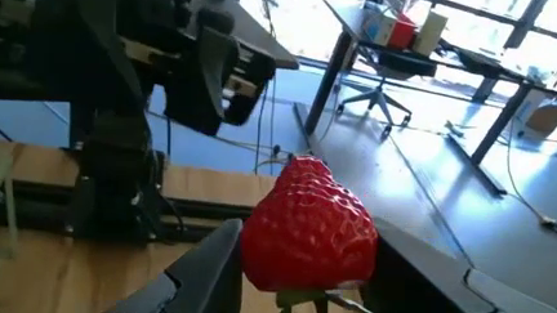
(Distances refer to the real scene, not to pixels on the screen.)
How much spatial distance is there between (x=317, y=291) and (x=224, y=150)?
230.4 cm

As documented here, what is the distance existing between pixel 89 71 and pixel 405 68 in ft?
9.54

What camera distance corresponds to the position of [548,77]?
258.1cm

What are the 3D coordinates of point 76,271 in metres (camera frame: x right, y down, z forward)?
(-0.254, 0.144, 0.514)

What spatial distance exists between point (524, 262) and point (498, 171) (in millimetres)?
1008

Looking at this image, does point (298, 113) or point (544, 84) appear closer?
point (544, 84)

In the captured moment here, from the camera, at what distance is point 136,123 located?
1.682 ft

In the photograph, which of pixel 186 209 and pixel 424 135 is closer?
pixel 186 209

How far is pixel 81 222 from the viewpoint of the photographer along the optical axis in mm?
546

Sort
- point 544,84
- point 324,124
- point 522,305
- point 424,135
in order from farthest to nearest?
1. point 424,135
2. point 324,124
3. point 544,84
4. point 522,305

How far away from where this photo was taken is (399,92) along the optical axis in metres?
3.80

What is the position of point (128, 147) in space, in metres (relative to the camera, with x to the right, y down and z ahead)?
(-0.184, -0.011, 0.505)

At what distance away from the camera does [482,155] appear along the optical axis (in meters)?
3.20

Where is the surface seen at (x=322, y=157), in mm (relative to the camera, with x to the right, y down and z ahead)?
(281, 8, 2675)

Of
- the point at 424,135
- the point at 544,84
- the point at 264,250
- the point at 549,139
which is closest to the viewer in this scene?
the point at 264,250

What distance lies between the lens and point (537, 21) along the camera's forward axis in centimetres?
404.1

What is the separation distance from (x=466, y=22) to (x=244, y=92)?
13.769ft

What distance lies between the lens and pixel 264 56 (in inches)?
11.10

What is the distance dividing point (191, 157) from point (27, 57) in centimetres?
204.0

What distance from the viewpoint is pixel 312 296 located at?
88 millimetres

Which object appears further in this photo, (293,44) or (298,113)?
(293,44)

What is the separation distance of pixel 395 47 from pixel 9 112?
1.90 meters

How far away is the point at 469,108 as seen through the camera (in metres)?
4.07
